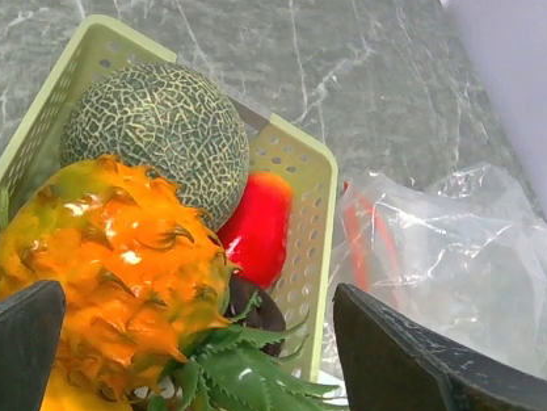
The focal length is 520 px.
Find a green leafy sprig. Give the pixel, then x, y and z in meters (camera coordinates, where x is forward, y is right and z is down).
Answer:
(244, 386), at (0.225, -0.013, 0.081)

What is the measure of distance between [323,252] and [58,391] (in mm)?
194

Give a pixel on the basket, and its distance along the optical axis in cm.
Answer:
(93, 51), 34.1 cm

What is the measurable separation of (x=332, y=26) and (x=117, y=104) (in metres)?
0.447

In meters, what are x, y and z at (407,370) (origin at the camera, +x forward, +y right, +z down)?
(0.097, 0.025, 0.031)

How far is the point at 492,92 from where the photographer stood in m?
0.882

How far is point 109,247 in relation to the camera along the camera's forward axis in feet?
0.641

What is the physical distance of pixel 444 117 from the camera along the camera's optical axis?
0.722 metres

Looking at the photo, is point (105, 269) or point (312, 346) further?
point (312, 346)

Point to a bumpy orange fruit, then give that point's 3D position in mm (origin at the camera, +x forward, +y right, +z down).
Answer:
(120, 268), at (195, -60, 25)

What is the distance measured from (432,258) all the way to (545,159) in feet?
1.339

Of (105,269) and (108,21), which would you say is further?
(108,21)

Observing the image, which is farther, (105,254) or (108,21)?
(108,21)

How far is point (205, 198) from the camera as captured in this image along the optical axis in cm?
29.1

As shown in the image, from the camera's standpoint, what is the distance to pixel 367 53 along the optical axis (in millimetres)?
679

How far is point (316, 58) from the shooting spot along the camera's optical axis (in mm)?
608

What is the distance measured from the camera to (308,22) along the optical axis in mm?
630

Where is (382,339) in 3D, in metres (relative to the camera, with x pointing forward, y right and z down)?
(0.110, 0.023, 0.028)

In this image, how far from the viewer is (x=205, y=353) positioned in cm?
22.6

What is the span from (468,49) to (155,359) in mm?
864
